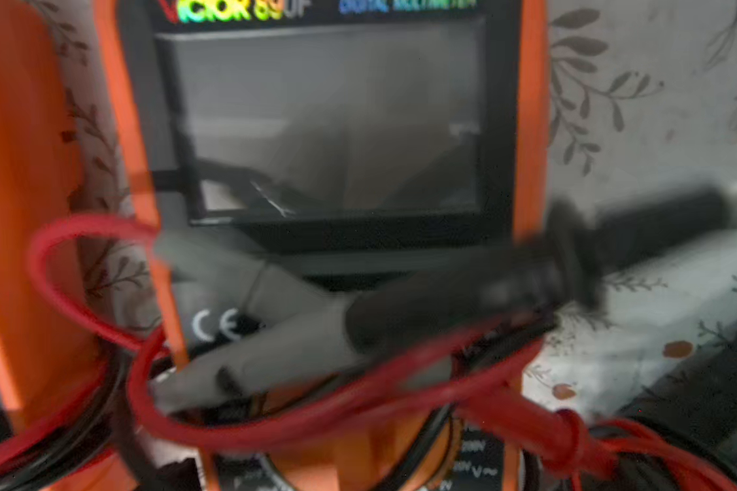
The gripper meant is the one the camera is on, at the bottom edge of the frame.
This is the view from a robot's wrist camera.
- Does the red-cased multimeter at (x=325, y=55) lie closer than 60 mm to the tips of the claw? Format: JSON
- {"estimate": false}
